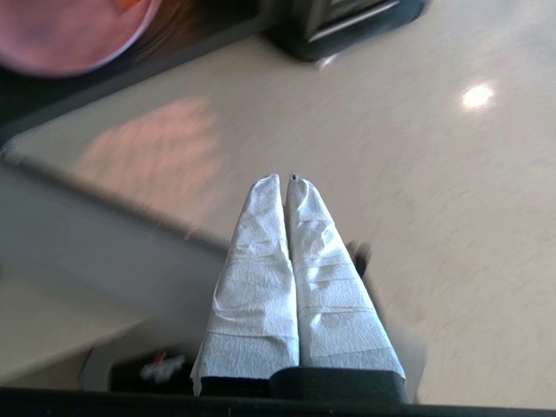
Let me know whether the spot at pixel 251,124 is farther from the camera than 200 millimetres. Return a boolean.

True

In this photo, does the spot at pixel 188,145 lie less than 900 millimetres from the point the shot was taken from? Return a boolean.

True

I'd like the distance from the camera to the spot at pixel 555,22.

461 millimetres

